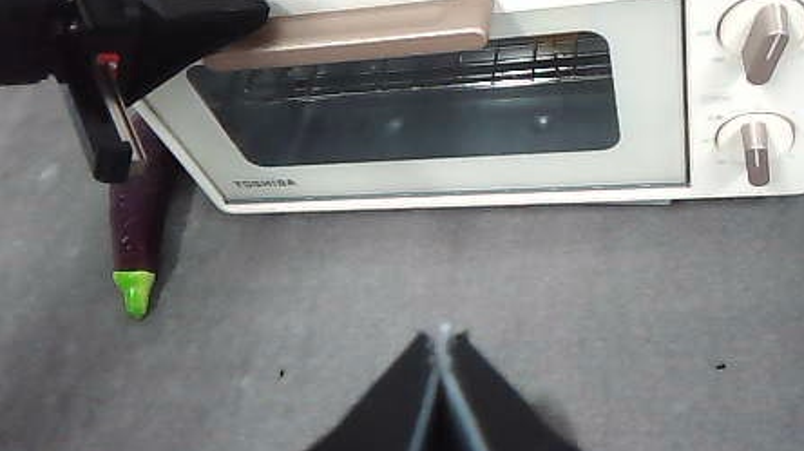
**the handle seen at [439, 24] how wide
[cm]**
2.5 cm wide.

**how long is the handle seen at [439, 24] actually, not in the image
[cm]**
I'd say 12.0 cm.

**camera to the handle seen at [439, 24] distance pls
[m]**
Around 0.346 m.

